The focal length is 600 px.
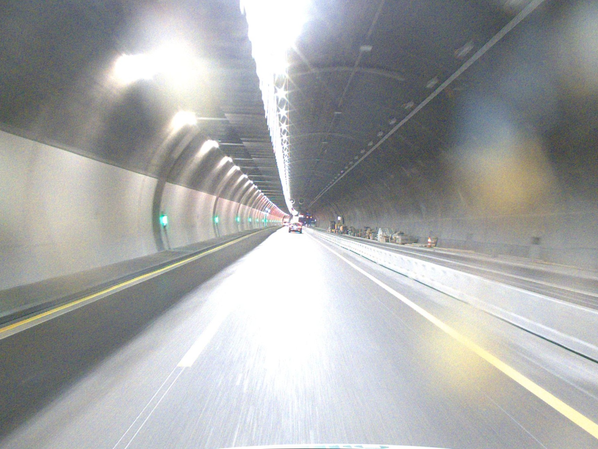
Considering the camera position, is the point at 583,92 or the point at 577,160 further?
the point at 577,160

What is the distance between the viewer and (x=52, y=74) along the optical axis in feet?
41.1

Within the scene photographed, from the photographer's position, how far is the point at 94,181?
17910 millimetres

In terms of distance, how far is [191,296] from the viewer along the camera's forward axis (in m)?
12.3

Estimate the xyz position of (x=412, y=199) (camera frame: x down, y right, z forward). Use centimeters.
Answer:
(-205, 990, 5273)

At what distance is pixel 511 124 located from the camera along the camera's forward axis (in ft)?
81.1

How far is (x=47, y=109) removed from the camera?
13244 mm

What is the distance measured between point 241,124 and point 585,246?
14295 mm

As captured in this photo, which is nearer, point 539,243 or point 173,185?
point 539,243

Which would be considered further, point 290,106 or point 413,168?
point 413,168

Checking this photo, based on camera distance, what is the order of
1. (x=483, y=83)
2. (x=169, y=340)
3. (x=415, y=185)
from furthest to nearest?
(x=415, y=185) > (x=483, y=83) > (x=169, y=340)

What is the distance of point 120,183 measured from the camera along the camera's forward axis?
67.2ft

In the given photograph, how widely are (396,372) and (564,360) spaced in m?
2.03

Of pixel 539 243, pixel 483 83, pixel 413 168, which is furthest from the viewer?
pixel 413 168

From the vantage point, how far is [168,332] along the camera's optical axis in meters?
8.35

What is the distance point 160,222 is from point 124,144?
8.26 meters

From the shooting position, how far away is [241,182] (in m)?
56.1

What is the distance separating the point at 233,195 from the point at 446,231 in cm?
2222

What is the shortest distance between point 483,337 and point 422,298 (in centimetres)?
396

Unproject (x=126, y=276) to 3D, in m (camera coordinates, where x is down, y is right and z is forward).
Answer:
(1.27, -4.43, 15.61)

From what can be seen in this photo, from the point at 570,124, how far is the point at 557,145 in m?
1.91

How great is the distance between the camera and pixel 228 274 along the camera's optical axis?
17.3 meters

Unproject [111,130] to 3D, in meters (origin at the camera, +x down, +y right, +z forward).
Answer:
(-2.61, -5.42, 17.58)
